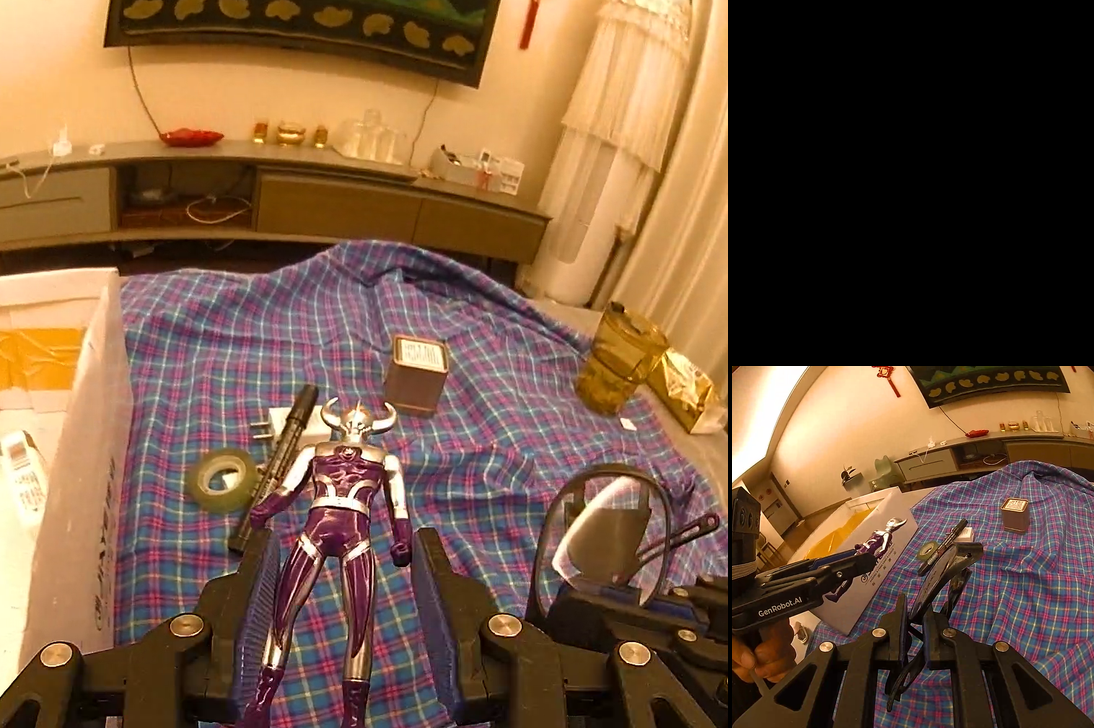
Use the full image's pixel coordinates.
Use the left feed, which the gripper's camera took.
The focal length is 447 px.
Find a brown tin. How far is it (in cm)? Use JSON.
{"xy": [414, 375], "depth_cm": 36.3}
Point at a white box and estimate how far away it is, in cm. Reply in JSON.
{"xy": [88, 467], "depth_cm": 18.5}
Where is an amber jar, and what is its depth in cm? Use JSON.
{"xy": [613, 370], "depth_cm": 42.3}
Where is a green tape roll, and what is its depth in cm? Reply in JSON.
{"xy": [221, 480], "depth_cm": 30.1}
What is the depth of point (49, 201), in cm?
111.1
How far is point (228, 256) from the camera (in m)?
1.581
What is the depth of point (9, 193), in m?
1.030
